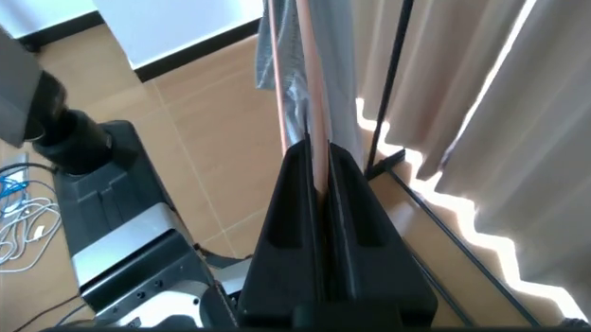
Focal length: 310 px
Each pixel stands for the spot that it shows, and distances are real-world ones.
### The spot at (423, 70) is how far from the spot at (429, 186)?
approximately 47.2 cm

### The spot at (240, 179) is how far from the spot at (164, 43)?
approximately 98.3 cm

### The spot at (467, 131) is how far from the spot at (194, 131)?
approximately 115.7 cm

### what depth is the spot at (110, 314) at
approximately 39.0 cm

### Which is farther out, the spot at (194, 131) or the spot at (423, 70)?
the spot at (194, 131)

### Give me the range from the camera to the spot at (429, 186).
approximately 117.2 cm

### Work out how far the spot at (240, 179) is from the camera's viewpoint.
approximately 131.0 cm

